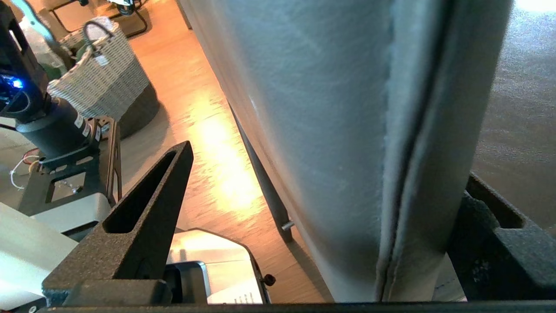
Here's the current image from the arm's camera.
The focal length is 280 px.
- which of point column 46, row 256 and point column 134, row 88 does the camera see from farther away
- point column 134, row 88
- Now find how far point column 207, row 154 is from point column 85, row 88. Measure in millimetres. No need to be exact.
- about 504 mm
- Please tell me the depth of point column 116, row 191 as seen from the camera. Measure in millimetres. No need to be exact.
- about 472 mm
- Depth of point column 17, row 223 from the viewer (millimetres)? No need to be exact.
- about 271 mm
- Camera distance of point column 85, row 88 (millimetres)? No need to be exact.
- about 1024 mm
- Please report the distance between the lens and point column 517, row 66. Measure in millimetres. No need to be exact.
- about 1074 mm
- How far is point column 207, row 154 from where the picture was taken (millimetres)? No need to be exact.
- about 1102 mm
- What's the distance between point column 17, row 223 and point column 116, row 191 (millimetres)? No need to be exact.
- about 202 mm
